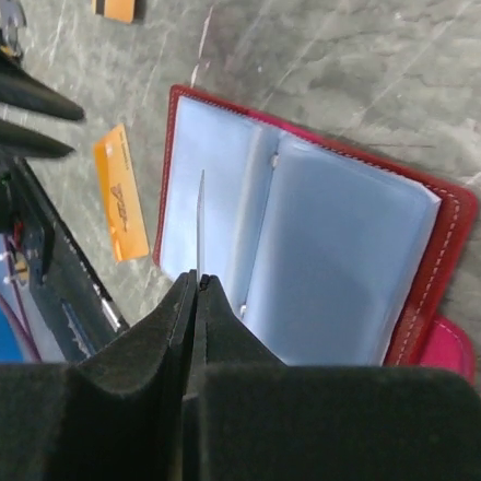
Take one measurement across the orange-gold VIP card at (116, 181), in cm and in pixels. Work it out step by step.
True span: about 8.5 cm
Edges: (107, 135), (133, 258)
Apparent span = sqrt((133 - 107)^2 + (258 - 135)^2) = 126 px
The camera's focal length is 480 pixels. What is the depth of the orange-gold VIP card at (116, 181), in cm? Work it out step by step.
Distance = focal length * true span / apparent span = 480 * 8.5 / 126 = 32.4 cm
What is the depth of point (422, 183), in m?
0.14
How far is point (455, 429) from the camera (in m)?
0.03
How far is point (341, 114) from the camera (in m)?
0.17
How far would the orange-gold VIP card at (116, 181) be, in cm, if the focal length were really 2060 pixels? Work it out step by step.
Distance = focal length * true span / apparent span = 2060 * 8.5 / 126 = 139.0 cm
